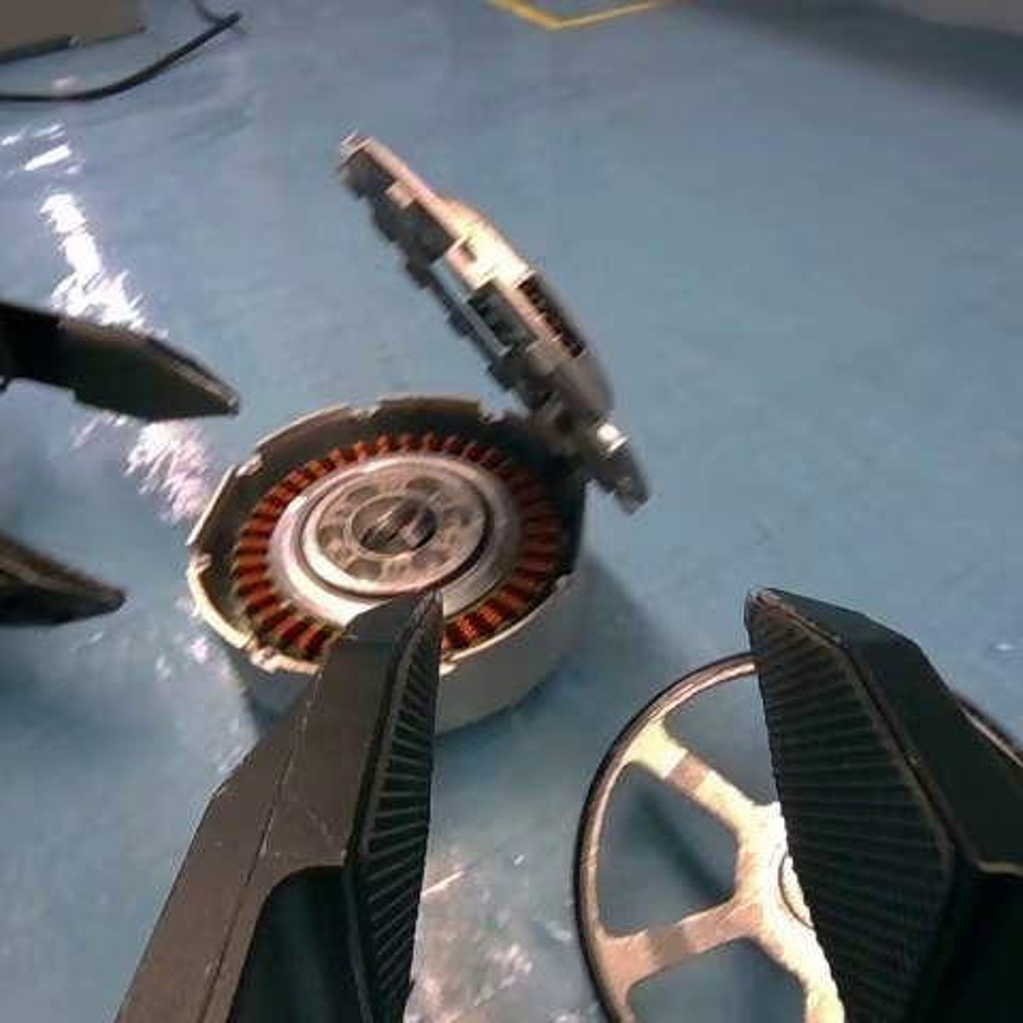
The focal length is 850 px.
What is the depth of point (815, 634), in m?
0.087
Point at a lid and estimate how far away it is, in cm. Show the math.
Pixel: (504, 307)
Endpoints: (362, 136), (646, 484)
Size in the image = √((646 − 362)² + (484 − 136)²) = 449 px
Physical size ≈ 9.1 cm
Distance = focal length × physical size / size in the image = 850 × 9.1 / 449 = 17.2 cm
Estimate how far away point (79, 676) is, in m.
0.221
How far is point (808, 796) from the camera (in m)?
0.087
